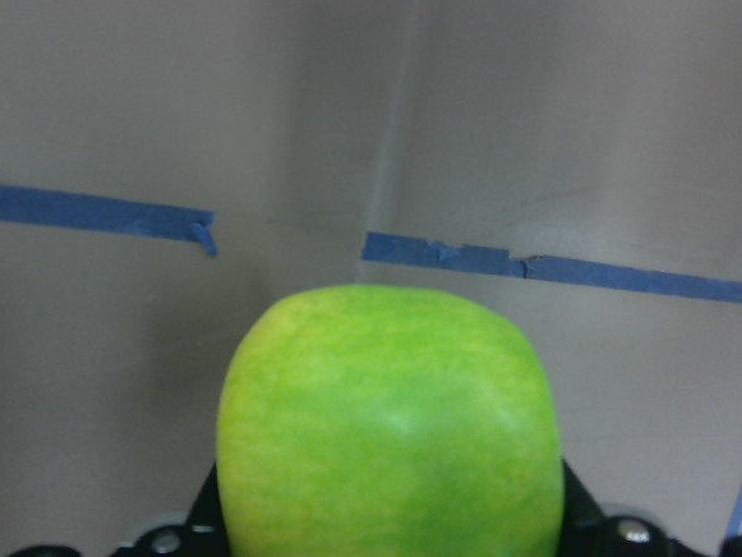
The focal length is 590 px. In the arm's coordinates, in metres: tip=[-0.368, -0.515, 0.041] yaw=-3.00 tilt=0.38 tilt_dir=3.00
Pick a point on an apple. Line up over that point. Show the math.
Apple: at (388, 426)
Going straight down, the gripper lands at: (382, 465)
Error right in the picture: about -0.010 m
Error up in the picture: about 0.027 m
Picture right, in the arm's axes = (cos(yaw), sin(yaw)) = (cos(-3.00), sin(-3.00)) = (-0.990, -0.141)
Picture up, in the arm's axes = (-sin(yaw), cos(yaw)) = (0.141, -0.990)
Move = error right * picture right + error up * picture up = -0.010 * (-0.990, -0.141) + 0.027 * (0.141, -0.990) = (0.014, -0.025) m
Goal = tip + move = (-0.368, -0.515) + (0.014, -0.025) = (-0.354, -0.540) m
Distance to move = sqrt(0.014^2 + (-0.025)^2) = 0.029 m
Lined up already (within 0.02 m)? 0.029 >= 0.02, so no
